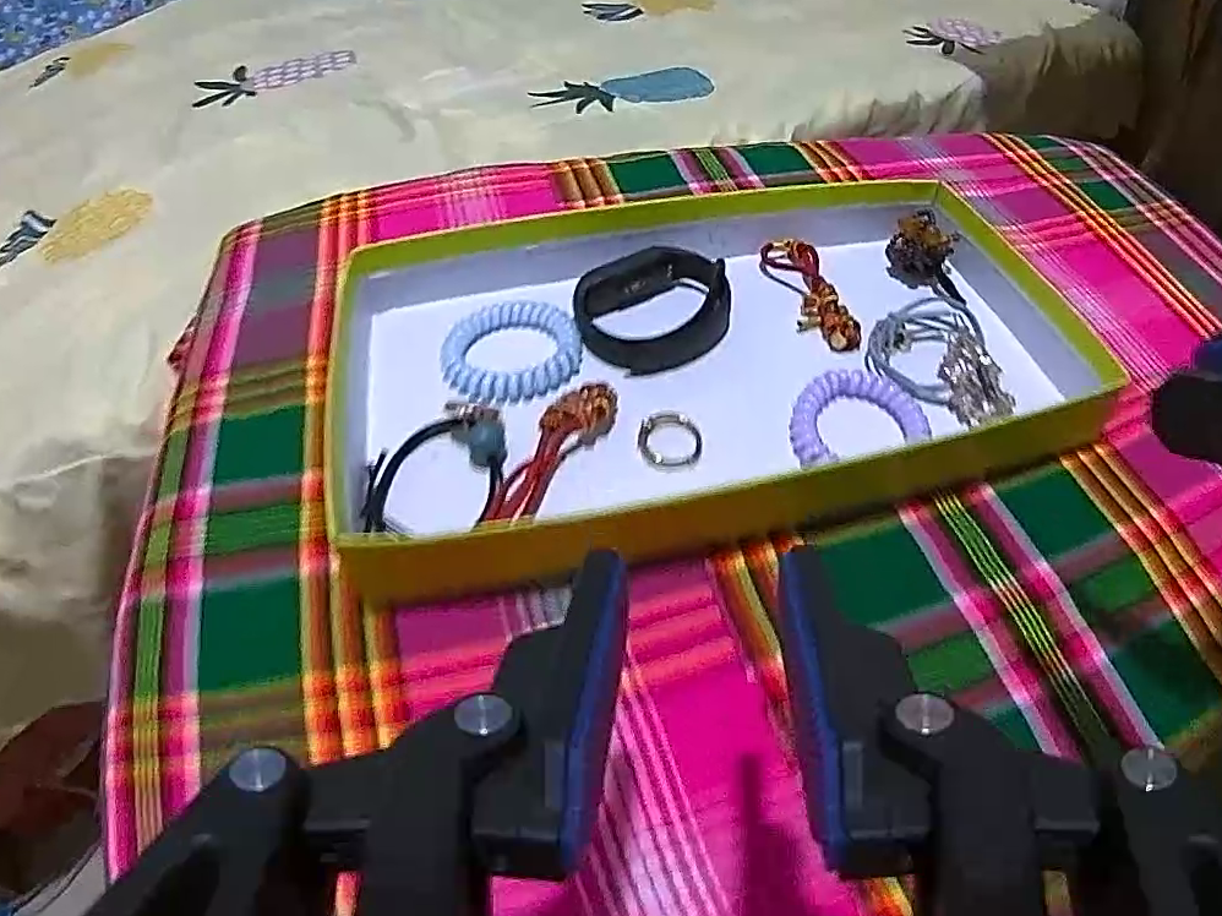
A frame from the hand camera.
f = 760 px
**Question:** To slide the yellow box @ (392,570) to the nearest side edge of the photo, which way should it move, right or left?
**Answer:** left

**Question:** Which way does the plaid cloth @ (1127,592) travel if it's shoved outward, away from the photo's middle, left or right?
**Answer:** right

